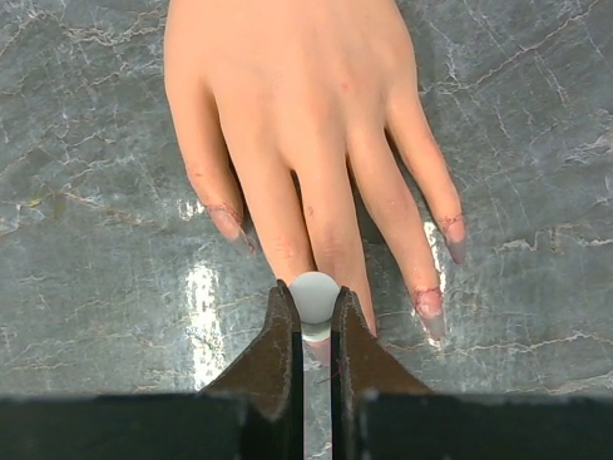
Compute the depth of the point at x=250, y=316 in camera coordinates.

20.3 cm

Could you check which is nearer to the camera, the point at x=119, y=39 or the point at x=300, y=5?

The point at x=300, y=5

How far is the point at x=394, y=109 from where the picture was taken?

16.4 cm

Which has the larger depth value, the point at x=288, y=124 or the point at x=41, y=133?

The point at x=41, y=133

